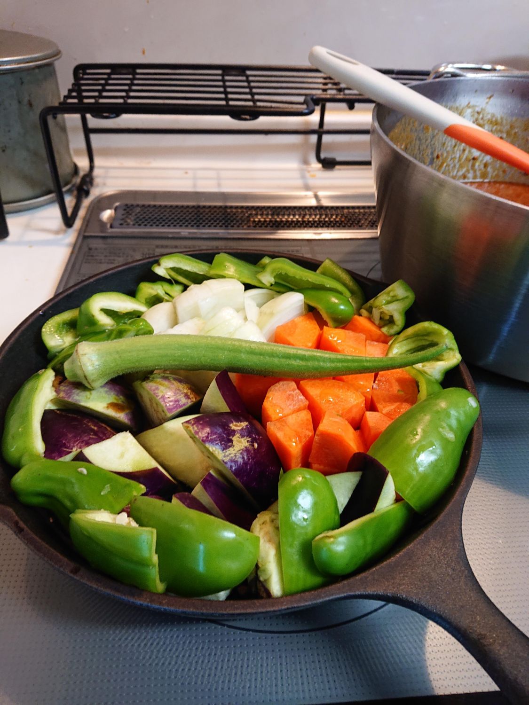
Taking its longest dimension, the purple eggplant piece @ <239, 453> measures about 55 millimeters.
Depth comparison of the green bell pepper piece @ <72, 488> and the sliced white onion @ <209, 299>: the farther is the sliced white onion.
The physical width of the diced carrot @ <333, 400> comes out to 28 millimeters.
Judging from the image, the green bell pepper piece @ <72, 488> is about 63 millimeters long.
